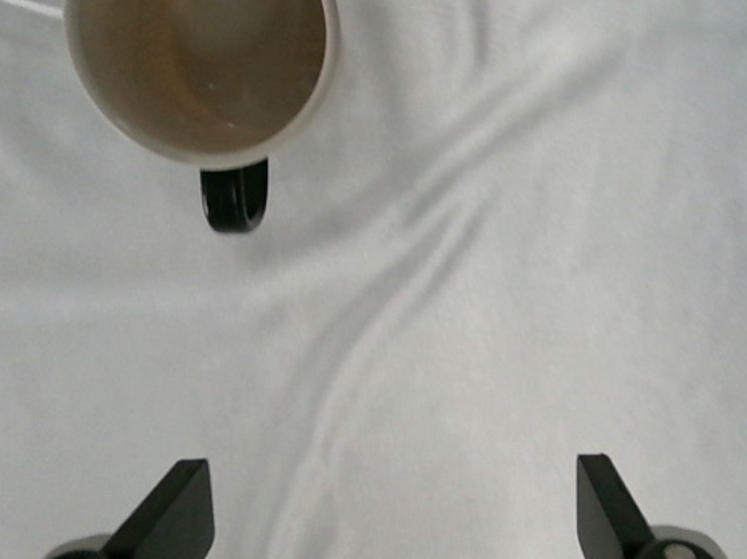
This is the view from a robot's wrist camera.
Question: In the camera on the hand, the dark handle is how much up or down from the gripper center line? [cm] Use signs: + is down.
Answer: -6.7

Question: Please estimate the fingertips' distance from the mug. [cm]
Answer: 22.1

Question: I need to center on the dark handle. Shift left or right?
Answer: left

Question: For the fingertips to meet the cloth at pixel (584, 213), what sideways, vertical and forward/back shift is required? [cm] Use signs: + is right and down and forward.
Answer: +8.9, -5.4, +16.4

